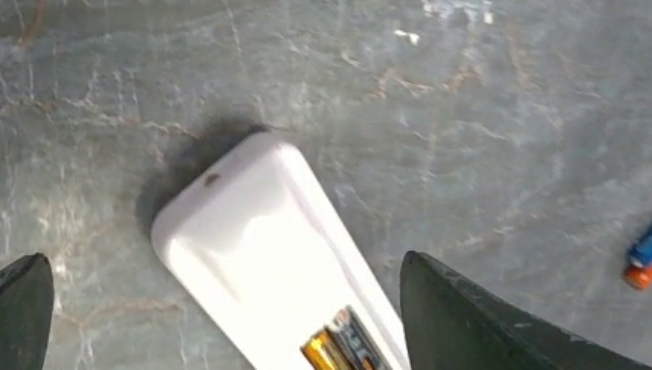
What is the distance between the camera and the surface at [545, 0], in centimetres? Around 24.0 centimetres.
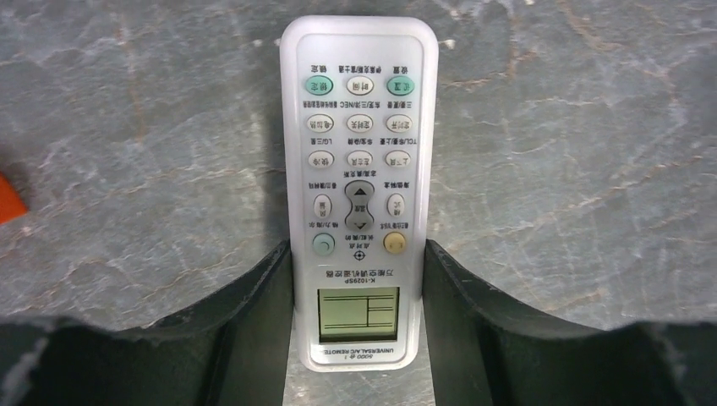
What is the distance between the camera and the surface at [528, 316], in centimetres? Around 7.6 centimetres.
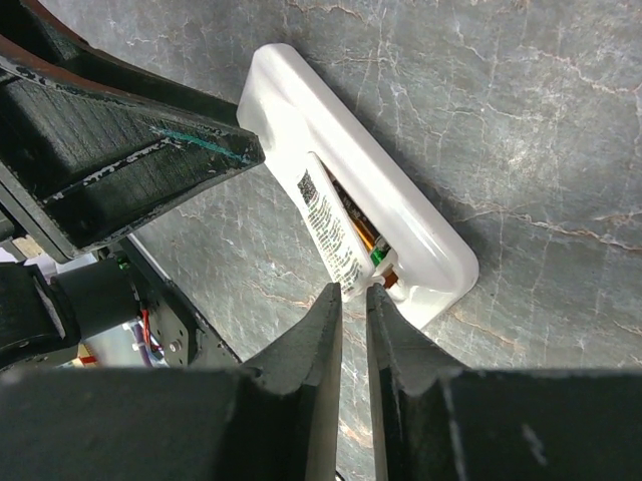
What is the distance between the camera and the remote at [377, 200], in centimetres? Around 15.3 centimetres.
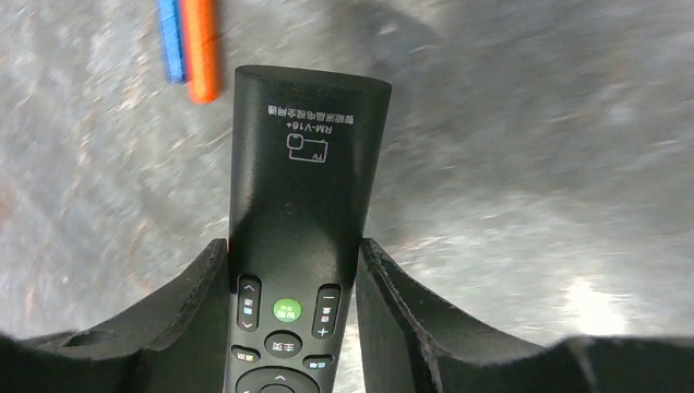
What is the distance between the camera and the remote at [304, 166], in centimetres? Around 12.0 centimetres.
